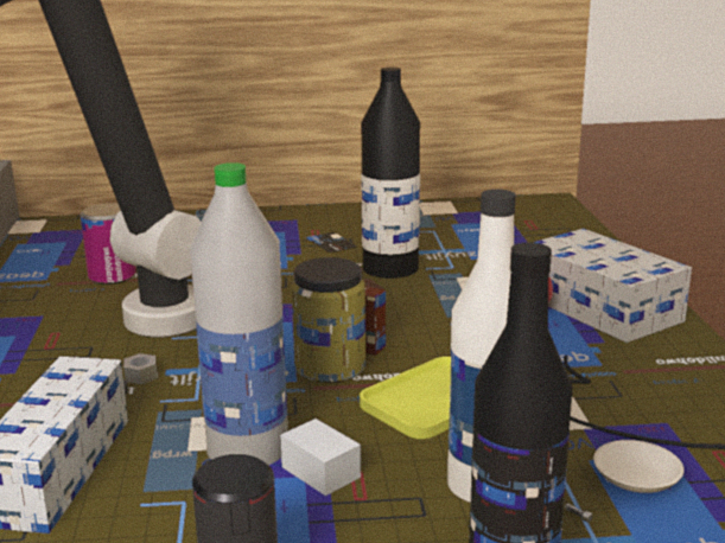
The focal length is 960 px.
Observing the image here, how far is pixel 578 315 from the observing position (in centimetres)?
131.7

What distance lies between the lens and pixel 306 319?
112.8 centimetres

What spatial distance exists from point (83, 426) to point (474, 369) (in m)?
0.396

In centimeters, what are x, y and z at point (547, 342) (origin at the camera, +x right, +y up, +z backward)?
(14.1, -5.4, -73.7)

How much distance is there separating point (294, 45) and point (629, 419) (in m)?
0.945

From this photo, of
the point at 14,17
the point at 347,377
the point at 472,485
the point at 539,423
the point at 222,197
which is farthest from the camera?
the point at 14,17

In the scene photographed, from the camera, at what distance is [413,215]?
1.446 meters

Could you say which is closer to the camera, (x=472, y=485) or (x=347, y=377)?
(x=472, y=485)

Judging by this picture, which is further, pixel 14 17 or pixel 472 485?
pixel 14 17

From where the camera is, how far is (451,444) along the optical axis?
0.935m

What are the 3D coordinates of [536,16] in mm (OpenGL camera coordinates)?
(312, 459, -1734)

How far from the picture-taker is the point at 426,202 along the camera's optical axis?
182.1 cm

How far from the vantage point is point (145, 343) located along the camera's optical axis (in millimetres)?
1265

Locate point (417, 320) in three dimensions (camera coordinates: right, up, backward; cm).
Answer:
(7.5, -6.8, -132.4)

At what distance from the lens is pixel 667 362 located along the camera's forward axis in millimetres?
1204

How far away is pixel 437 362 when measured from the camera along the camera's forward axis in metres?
1.186

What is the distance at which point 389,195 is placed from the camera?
4.652ft

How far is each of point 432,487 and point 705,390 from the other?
38.4 cm

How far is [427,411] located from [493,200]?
0.333 metres

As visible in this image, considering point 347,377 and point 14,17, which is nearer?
point 347,377

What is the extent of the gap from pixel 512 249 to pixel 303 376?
504 millimetres

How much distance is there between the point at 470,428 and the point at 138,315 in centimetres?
55.1

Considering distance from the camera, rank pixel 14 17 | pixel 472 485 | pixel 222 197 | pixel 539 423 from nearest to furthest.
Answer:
pixel 539 423
pixel 472 485
pixel 222 197
pixel 14 17
